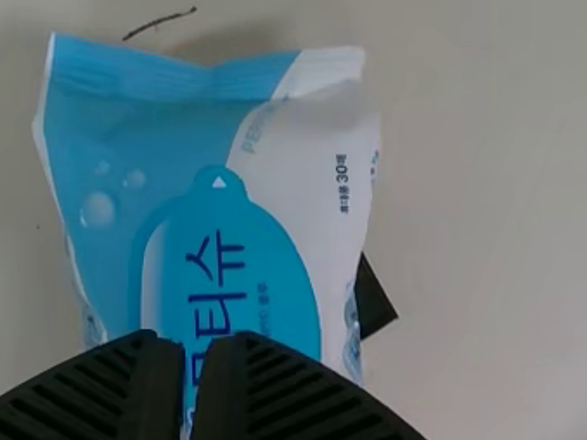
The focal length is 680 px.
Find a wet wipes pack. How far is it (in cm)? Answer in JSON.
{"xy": [212, 187], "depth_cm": 15.3}
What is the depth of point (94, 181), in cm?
15.2
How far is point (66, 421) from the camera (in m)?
0.10
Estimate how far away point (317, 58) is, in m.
0.17
